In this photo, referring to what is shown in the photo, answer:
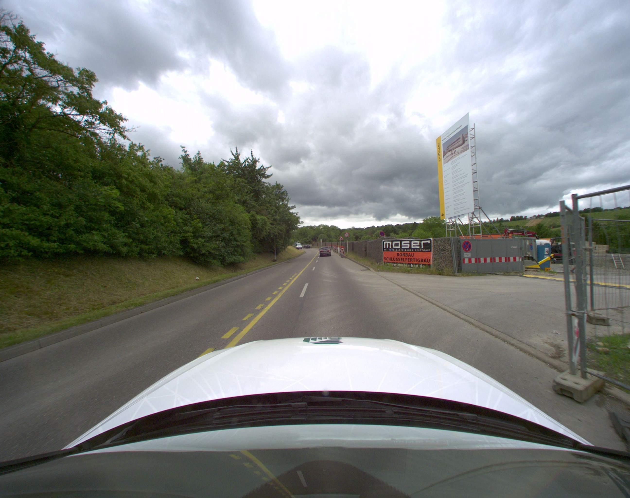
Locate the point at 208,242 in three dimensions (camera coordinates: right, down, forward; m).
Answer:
(-6.51, -0.28, 13.78)

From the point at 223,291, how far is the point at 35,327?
4.55 metres

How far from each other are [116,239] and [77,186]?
6.74 feet

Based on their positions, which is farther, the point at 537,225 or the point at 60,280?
the point at 537,225

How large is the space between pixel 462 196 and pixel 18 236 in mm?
17725

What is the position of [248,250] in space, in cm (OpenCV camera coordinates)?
(-517, 23, 1710)

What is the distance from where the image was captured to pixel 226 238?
15311 millimetres

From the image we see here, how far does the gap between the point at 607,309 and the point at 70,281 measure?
43.5ft

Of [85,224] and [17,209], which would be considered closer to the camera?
[17,209]

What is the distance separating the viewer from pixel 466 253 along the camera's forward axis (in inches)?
472

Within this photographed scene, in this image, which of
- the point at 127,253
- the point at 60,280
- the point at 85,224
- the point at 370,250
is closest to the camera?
the point at 60,280

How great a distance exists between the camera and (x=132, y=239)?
8.93 meters

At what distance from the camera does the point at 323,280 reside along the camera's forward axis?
11063mm

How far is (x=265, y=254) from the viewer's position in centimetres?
2861

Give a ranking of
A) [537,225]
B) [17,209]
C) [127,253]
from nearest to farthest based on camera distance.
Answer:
[17,209] < [127,253] < [537,225]

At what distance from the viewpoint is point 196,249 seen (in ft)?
41.2

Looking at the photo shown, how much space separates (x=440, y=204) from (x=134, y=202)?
1657cm

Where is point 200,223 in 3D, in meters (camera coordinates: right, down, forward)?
(-6.73, -1.34, 13.31)

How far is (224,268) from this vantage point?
15013 mm

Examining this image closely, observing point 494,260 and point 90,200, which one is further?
point 494,260

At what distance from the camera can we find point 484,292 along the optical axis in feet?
24.2

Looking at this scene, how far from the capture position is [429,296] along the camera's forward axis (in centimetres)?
691

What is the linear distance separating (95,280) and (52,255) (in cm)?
117
